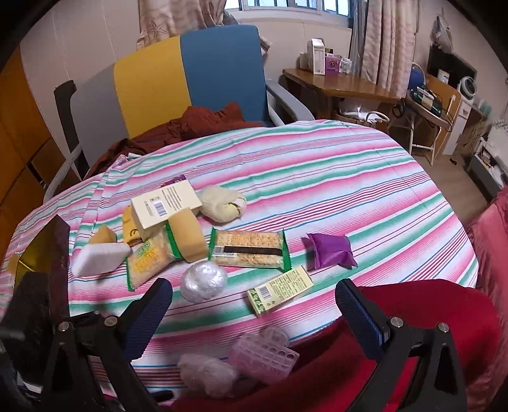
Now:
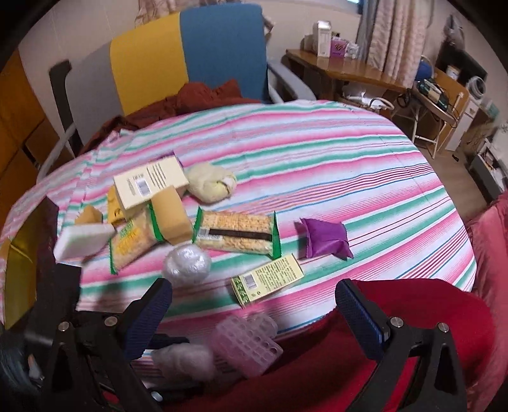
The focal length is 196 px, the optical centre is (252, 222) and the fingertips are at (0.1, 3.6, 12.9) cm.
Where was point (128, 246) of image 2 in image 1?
[146, 264]
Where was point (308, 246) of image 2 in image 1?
[315, 258]
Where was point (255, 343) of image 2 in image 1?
[272, 353]
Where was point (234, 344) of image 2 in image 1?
[253, 359]
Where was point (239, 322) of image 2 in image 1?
[252, 339]
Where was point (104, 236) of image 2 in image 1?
[121, 255]
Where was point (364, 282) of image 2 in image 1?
[368, 287]
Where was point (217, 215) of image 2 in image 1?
[231, 233]
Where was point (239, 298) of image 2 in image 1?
[255, 308]
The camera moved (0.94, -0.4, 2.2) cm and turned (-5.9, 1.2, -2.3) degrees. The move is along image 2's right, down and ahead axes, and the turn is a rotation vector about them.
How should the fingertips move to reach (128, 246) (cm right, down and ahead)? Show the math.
Match in image 1: (146, 264)
Lens distortion: too large to triangulate
Estimated depth ≈ 22.1 cm
Right of the camera ≈ -16.5 cm
Down from the camera ≈ 3.2 cm
From the fingertips = (right, down, depth) − fingertips = (-16.5, 3.2, 22.1) − (0.1, 3.6, 12.9) = (-16.6, -0.4, 9.2) cm
Between the fingers? no
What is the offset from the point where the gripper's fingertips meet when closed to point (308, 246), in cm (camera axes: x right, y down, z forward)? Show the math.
Match in image 1: (315, 258)
Lens distortion: small
With the camera's turn undone = (315, 258) rotated by (5.9, -1.2, 2.3) degrees = (309, 240)
Shift in y = 240 − 246 = -6 px, too small to triangulate
Estimated depth ≈ 22.5 cm
Right of the camera ≈ 6.6 cm
Down from the camera ≈ 2.9 cm
From the fingertips = (right, down, depth) − fingertips = (6.6, 2.9, 22.5) − (0.1, 3.6, 12.9) = (6.5, -0.7, 9.6) cm
Between the fingers? no
